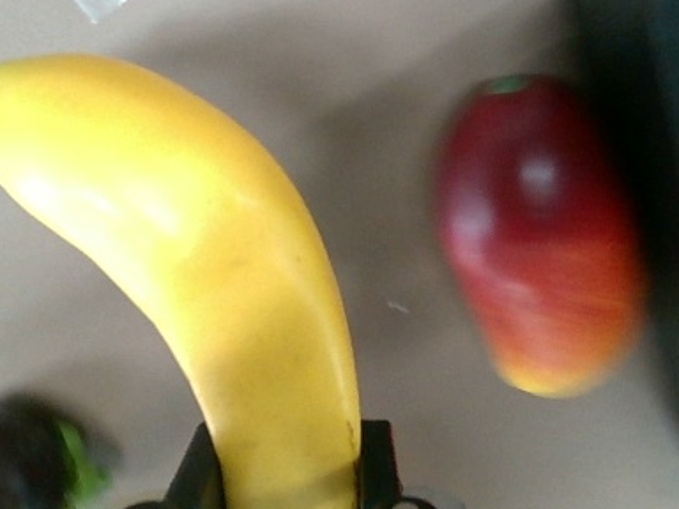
Input: Calculate the distance from point column 616, row 299 to the box wall at pixel column 669, row 230. A rough figure will do.
Output: About 28 millimetres, straight-line.
Input: How much distance separates the camera from the box wall at pixel column 669, row 230? A rough figure will do.
Output: That's 212 millimetres.
Input: How far is point column 190, row 372 located from point column 61, row 182? A rough figure will do.
Output: Looks like 45 millimetres.
Input: Which one's nearer, point column 61, row 182 or point column 248, row 20?
Output: It's point column 61, row 182.
Input: Point column 190, row 372: more than 68 millimetres from the lens or not?
Output: yes
